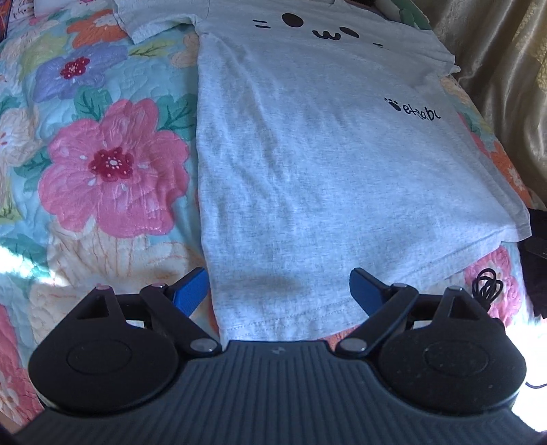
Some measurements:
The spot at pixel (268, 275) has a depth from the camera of 17.1 centimeters.
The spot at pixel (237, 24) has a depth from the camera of 33.2 centimeters.
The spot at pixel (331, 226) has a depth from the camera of 20.6 centimeters.
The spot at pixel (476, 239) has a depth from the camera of 24.2 centimeters.
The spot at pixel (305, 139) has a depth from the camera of 24.0 centimeters.
